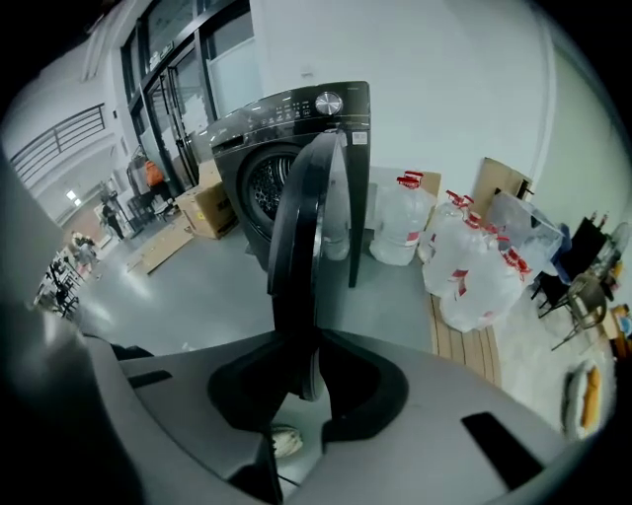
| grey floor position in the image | (188, 287) |
